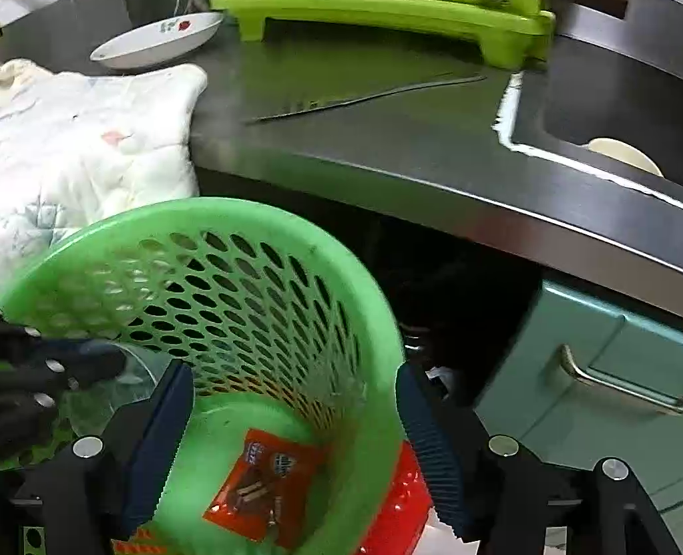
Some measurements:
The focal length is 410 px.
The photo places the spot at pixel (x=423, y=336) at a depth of 592 millimetres.
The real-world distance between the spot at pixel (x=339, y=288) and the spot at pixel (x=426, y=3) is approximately 281 millimetres.
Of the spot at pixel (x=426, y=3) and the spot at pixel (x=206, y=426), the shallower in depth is the spot at pixel (x=426, y=3).
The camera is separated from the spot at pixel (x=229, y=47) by 427 millimetres.
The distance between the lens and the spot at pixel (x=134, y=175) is 273 millimetres.
